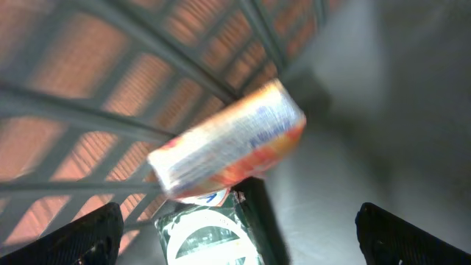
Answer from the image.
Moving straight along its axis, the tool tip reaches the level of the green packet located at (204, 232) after 39 millimeters.
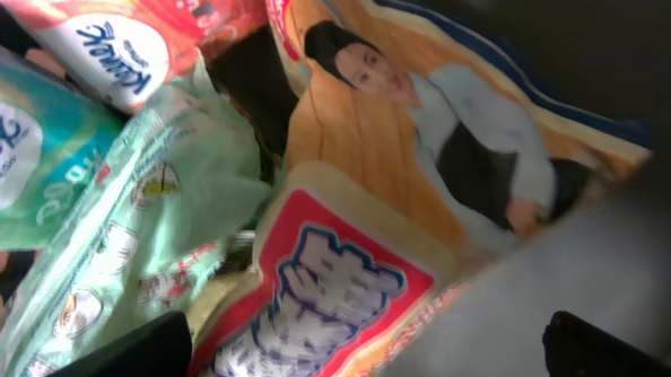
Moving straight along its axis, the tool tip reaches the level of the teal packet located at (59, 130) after 30 millimeters.
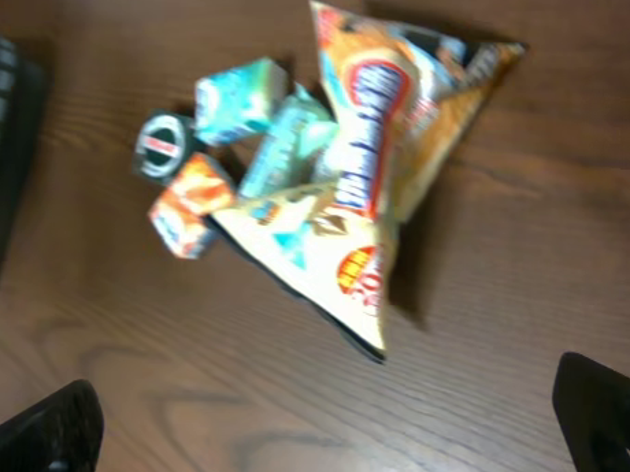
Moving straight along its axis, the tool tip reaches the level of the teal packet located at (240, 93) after 284 millimeters.
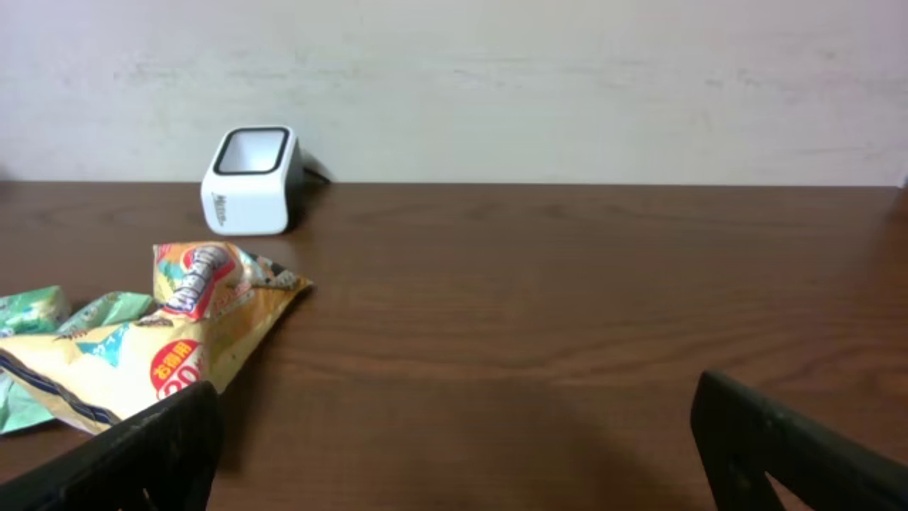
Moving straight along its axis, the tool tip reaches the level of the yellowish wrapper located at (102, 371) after 109 millimeters.
